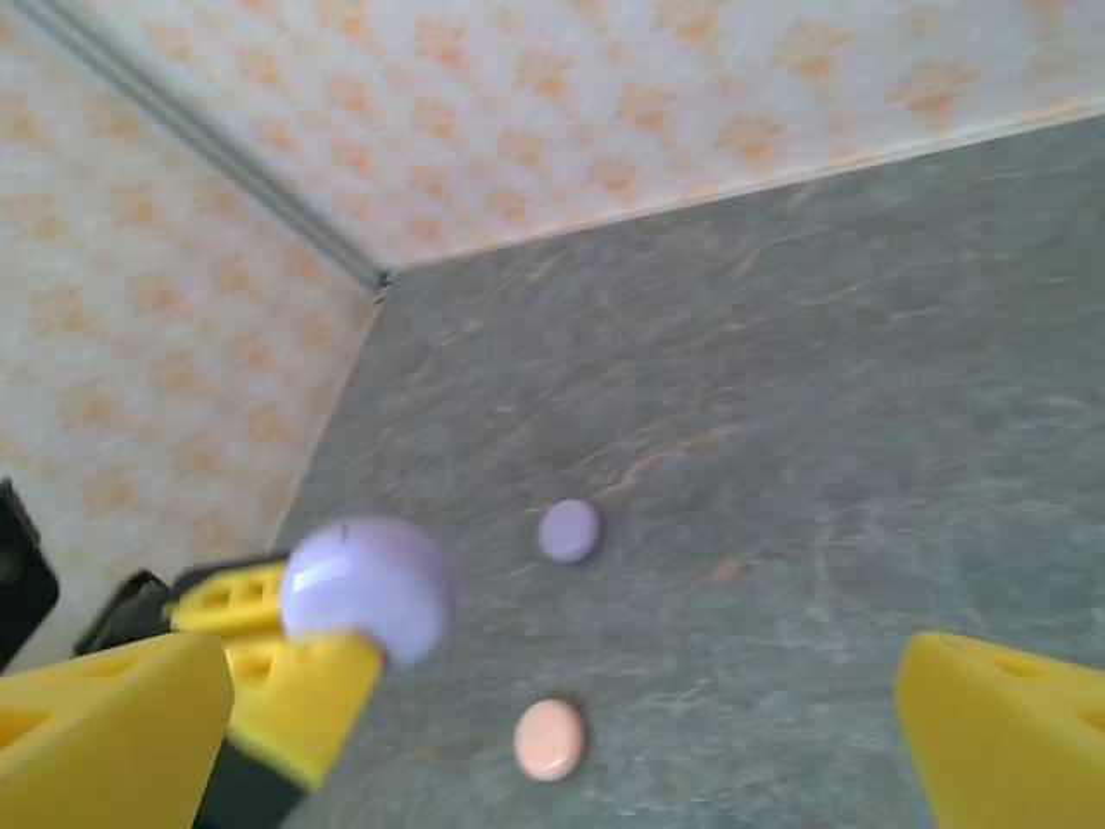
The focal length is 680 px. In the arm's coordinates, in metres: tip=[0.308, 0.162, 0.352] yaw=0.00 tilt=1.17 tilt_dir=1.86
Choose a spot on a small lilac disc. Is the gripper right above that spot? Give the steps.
Small lilac disc: at (570, 527)
Where the gripper would land: (956, 828)
Offset right in the image ≈ -0.202 m
Offset up in the image ≈ 0.204 m
Image right, in the arm's axes = (cos(yaw), sin(yaw)) = (cos(0.00), sin(0.00)) = (1.000, 0.000)
Image up, in the arm's axes = (-sin(yaw), cos(yaw)) = (0.000, 1.000)
Move = offset right × image right + offset up × image up = -0.202 × (1.000, 0.000) + 0.204 × (0.000, 1.000) = (-0.202, 0.204) m
New position = tip + move = (0.308, 0.162) + (-0.202, 0.204) = (0.106, 0.366) m
Distance to move = √((-0.202)² + 0.204²) = 0.287 m
Lined up (within 0.02 m)? 0.287 ≥ 0.02, so no
